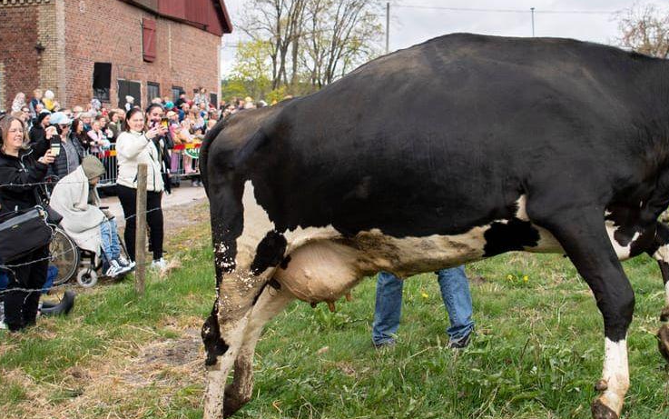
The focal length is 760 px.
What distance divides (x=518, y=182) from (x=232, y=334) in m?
1.87

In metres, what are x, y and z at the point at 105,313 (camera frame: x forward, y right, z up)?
(7.28, -2.09, -0.94)

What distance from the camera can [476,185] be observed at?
3525mm

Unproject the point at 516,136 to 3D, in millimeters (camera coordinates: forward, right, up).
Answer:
(3489, 860, 342)

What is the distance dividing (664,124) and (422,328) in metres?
2.82

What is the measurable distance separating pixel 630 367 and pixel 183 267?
566cm

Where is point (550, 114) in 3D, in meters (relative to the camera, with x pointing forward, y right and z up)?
(3.53, 1.03, 0.45)

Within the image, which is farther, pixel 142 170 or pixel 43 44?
pixel 43 44

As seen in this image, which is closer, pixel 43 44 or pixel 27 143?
pixel 27 143

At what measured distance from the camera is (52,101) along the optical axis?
61.9ft

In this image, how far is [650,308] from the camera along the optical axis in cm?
617

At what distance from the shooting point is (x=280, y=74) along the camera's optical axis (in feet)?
176

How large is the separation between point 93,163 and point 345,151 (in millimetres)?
5850

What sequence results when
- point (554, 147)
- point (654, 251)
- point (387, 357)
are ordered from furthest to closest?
point (387, 357) > point (654, 251) > point (554, 147)

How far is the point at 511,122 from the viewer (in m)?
3.51

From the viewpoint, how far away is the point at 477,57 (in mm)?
3753

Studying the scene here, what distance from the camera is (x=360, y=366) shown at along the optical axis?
535 cm

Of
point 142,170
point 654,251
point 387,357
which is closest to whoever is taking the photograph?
point 654,251

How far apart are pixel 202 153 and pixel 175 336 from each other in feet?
7.93

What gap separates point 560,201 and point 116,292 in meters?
5.86

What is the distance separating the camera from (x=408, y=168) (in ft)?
11.8

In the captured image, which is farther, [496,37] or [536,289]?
[536,289]

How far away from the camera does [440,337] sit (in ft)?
19.1
